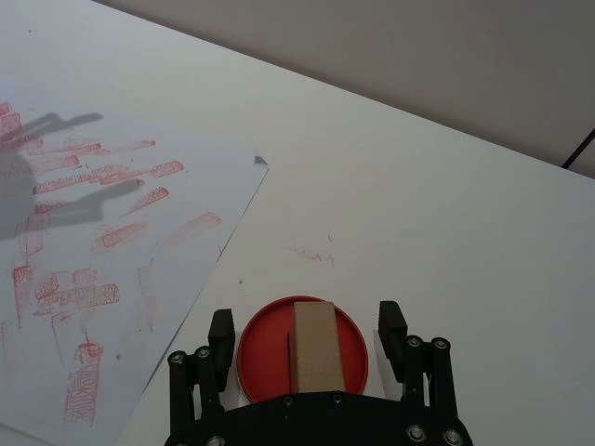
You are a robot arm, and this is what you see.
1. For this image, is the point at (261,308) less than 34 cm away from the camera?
yes
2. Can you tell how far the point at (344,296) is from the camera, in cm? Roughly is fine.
23 cm or so.
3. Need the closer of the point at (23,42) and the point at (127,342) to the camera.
The closer one is the point at (127,342).
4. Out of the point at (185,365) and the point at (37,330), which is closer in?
Closer: the point at (185,365)
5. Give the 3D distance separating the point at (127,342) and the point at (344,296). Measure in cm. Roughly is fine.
Around 13 cm, point to point.
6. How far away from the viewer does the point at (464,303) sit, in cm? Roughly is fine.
About 23 cm.
